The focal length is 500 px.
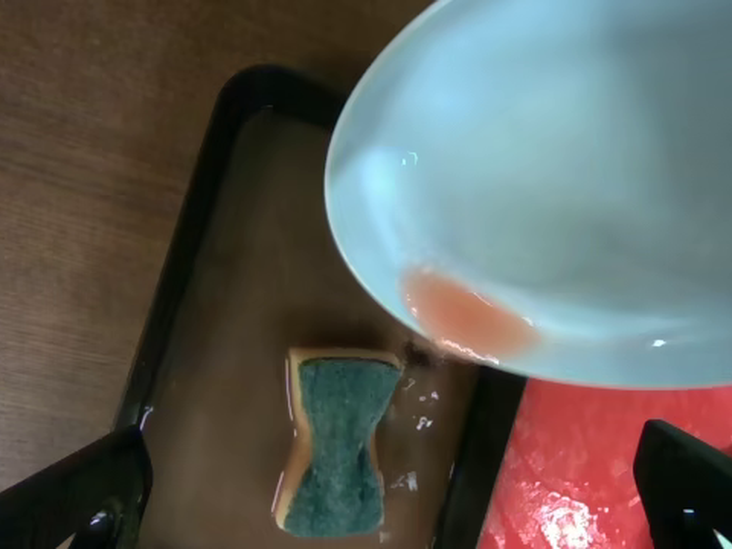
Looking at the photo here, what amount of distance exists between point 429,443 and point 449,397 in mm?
29

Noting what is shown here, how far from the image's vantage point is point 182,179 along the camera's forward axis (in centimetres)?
25.5

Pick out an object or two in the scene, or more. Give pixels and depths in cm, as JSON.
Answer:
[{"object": "red tray", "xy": [595, 473], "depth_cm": 31.0}]

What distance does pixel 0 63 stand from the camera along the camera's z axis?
9.29 inches

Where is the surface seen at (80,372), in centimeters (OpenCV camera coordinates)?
(-13.8, 4.8, 24.7)

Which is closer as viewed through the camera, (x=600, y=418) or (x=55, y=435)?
(x=55, y=435)

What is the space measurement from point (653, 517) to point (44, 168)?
0.893ft

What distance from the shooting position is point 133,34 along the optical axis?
0.248 m

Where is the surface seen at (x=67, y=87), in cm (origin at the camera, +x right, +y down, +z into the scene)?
(-14.1, -8.9, 24.2)

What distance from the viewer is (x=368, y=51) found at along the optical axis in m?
0.273

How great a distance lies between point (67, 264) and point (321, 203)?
0.125 m

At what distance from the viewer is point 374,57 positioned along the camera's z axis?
0.900ft

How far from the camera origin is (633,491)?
0.318 metres

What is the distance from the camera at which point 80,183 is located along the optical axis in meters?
0.245

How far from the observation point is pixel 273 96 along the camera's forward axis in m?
0.248

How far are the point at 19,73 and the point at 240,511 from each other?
238 mm

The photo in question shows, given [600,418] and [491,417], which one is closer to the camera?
[491,417]

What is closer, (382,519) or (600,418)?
(382,519)
